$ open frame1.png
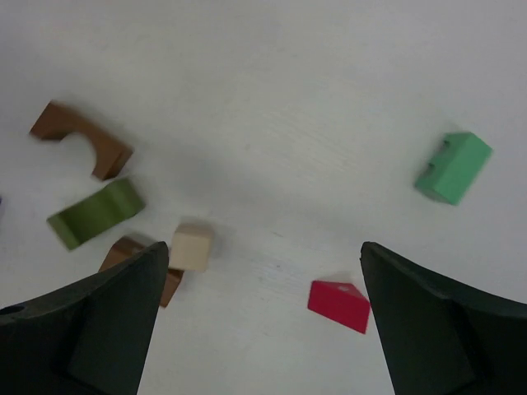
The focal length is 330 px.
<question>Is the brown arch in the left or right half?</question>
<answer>Left</answer>
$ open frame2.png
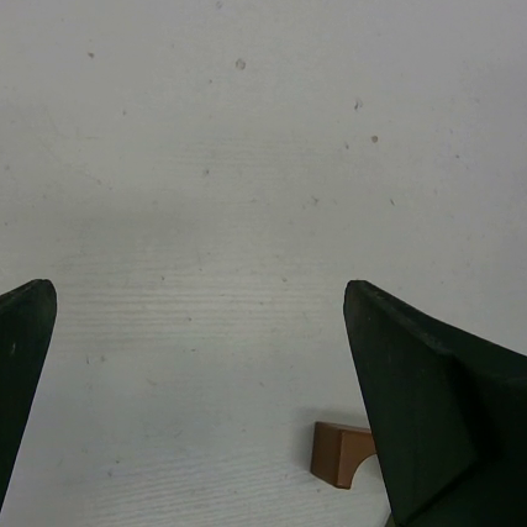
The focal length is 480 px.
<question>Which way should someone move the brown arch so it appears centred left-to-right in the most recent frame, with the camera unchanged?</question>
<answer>Left</answer>
